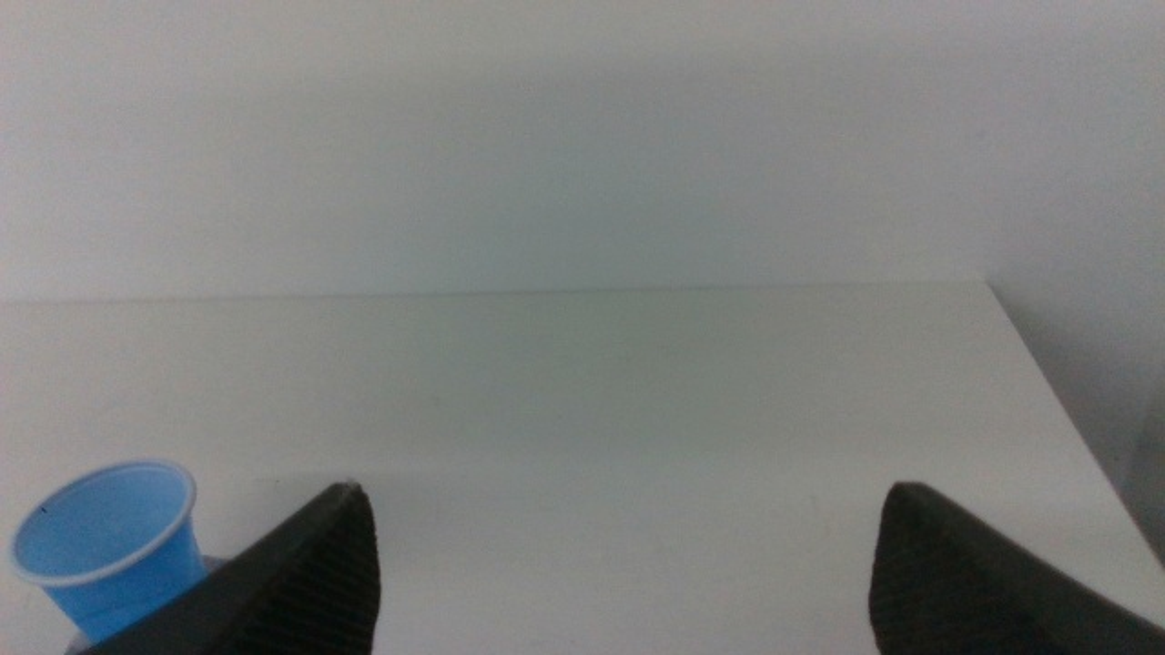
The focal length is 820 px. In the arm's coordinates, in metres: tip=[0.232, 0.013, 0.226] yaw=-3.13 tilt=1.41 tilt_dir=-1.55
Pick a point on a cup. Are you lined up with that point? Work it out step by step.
Cup: at (102, 544)
Going straight down, the gripper lands: below the picture
Gap right in the picture ≈ -0.237 m
Gap up in the picture ≈ 0.189 m
Picture right, in the arm's axes = (cos(yaw), sin(yaw)) = (cos(-3.13), sin(-3.13)) = (-1.000, -0.012)
Picture up, in the arm's axes = (-sin(yaw), cos(yaw)) = (0.012, -1.000)
Move = gap right * picture right + gap up * picture up = -0.237 * (-1.000, -0.012) + 0.189 * (0.012, -1.000) = (0.239, -0.186) m
New position = tip + move = (0.232, 0.013) + (0.239, -0.186) = (0.471, -0.173) m
Distance to move = sqrt(0.239^2 + (-0.186)^2) = 0.303 m
Lined up (within 0.02 m)? 0.303 >= 0.02, so no
